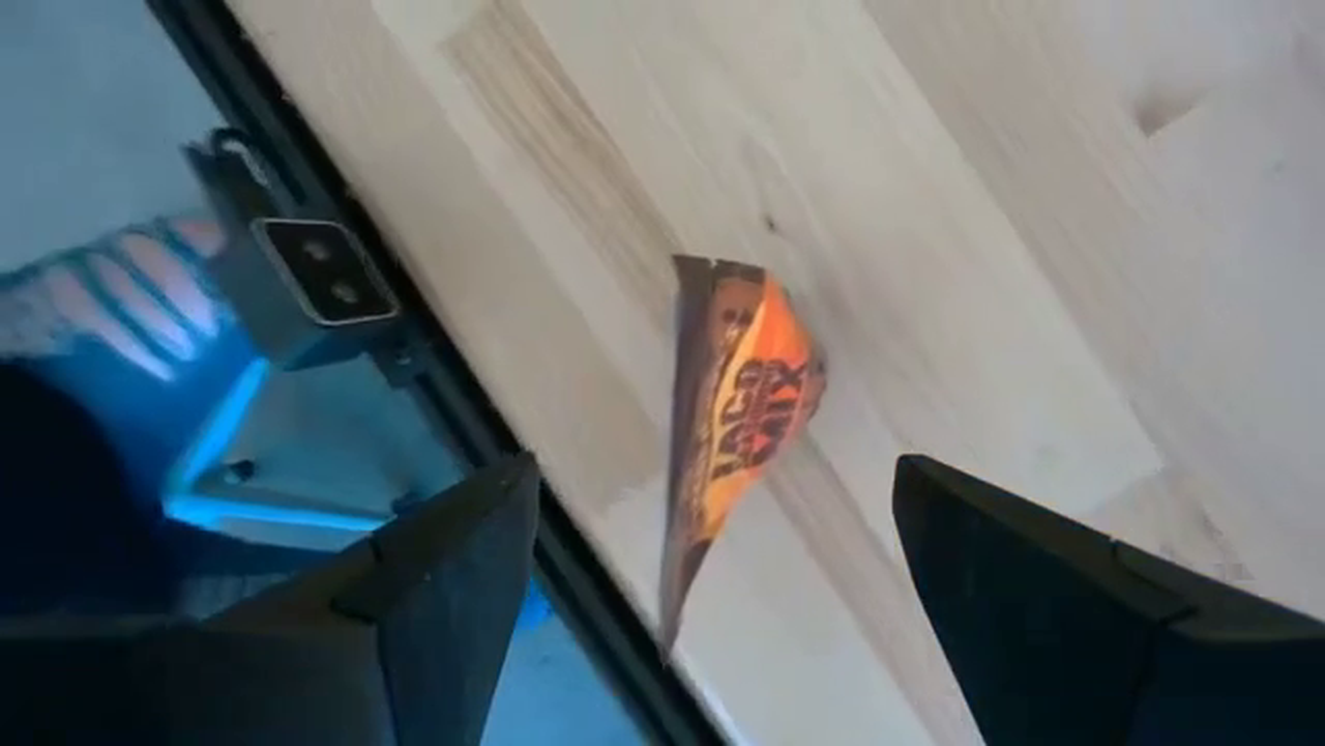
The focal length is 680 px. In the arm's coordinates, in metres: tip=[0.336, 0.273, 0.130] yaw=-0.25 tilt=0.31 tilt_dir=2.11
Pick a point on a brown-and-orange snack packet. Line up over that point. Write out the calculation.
Brown-and-orange snack packet: pixel (735, 423)
Where the gripper would land: (759, 404)
Gap right in the image: about -0.005 m
Gap up in the image: about -0.003 m
Image right, in the arm's axes = (cos(yaw), sin(yaw)) = (cos(-0.25), sin(-0.25)) = (0.969, -0.247)
Image up, in the arm's axes = (-sin(yaw), cos(yaw)) = (0.247, 0.969)
Move = gap right * image right + gap up * image up = -0.005 * (0.969, -0.247) + (-0.003) * (0.247, 0.969) = (-0.006, -0.002) m
New position = tip + move = (0.336, 0.273) + (-0.006, -0.002) = (0.330, 0.271) m
Distance to move = sqrt((-0.006)^2 + (-0.002)^2) = 0.006 m
Already lined up (within 0.02 m)? 0.006 < 0.02, so yes
